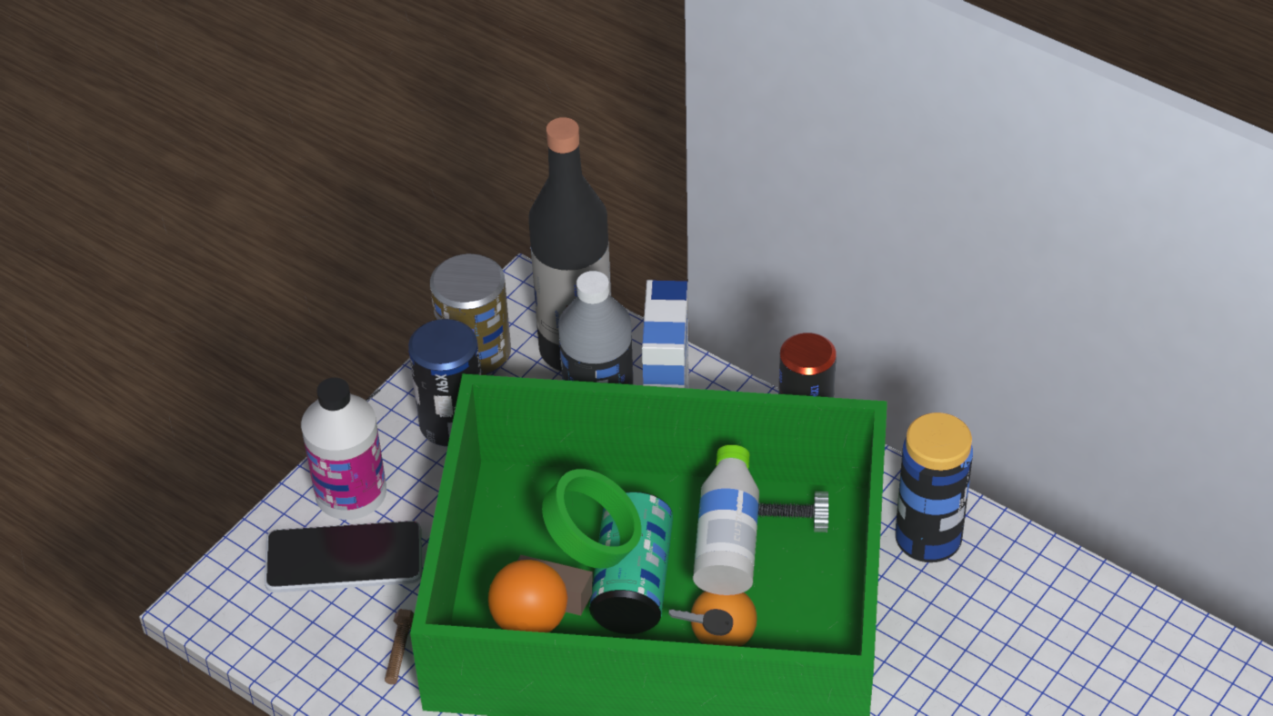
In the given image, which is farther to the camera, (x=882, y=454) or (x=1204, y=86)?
(x=1204, y=86)

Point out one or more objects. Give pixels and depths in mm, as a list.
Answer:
- phone (343, 556): 2328 mm
- key (708, 621): 2198 mm

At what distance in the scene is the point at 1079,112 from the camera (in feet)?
7.960

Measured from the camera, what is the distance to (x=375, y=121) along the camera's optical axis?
3.957 m

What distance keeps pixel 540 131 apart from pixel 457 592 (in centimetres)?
173.0

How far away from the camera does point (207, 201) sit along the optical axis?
384.3 centimetres

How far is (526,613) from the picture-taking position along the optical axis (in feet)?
7.061

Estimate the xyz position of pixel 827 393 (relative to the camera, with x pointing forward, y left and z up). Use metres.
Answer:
(2.338, -0.182, -0.034)

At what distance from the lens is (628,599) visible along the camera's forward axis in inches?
87.45

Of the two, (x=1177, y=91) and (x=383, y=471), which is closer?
(x=383, y=471)

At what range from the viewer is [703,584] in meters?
2.209

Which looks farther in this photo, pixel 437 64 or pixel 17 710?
pixel 437 64

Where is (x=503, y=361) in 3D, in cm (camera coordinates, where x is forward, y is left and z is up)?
(248.5, 13.4, -0.3)

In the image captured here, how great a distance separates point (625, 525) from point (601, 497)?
0.115 ft

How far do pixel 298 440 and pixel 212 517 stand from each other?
0.175 meters

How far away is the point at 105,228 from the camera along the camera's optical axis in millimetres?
3809

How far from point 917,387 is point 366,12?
1610mm

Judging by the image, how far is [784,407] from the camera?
2299mm
